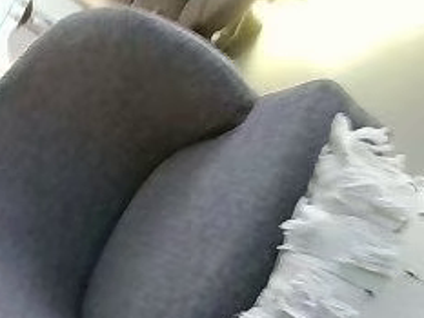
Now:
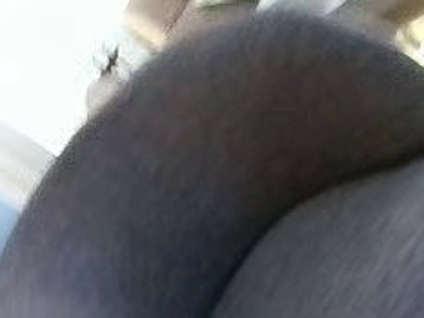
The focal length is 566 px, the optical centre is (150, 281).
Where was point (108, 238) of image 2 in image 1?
[12, 192]
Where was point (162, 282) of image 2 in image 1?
[60, 226]
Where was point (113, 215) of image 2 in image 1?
[16, 172]
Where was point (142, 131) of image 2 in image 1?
[35, 101]
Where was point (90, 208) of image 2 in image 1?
out of view
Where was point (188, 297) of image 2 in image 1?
[81, 237]
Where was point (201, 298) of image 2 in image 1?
[92, 238]
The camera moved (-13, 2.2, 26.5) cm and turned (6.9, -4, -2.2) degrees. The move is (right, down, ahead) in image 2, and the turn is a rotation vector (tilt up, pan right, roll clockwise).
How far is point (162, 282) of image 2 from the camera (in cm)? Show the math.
Same point in image 1: (60, 226)
Lens distortion: small
With the camera's turn undone = (60, 226) rotated by (-6.9, 4, 2.2) degrees = (101, 292)
Disparity in x = 101 - 162 = -61 px
Pixels from centre = 101 - 150 = -49 px
Depth = (focal length × move right - pixels from centre × move ahead) / disparity = (566 × (-13) - (-49) × 26.5) / (-61) = (-7358 - (-1298.5)) / (-61) = -6059.5 / (-61) = 99.3 cm
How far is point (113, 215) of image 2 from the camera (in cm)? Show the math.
Same point in image 1: (16, 172)
Lens distortion: small
With the camera's turn undone = (16, 172) rotated by (-6.9, 4, 2.2) degrees = (62, 238)
Disparity in x = 62 - 113 = -51 px
Pixels from centre = 62 - 150 = -88 px
Depth = (focal length × move right - pixels from centre × move ahead) / disparity = (566 × (-13) - (-88) × 26.5) / (-51) = (-7358 - (-2332)) / (-51) = -5026 / (-51) = 98.5 cm
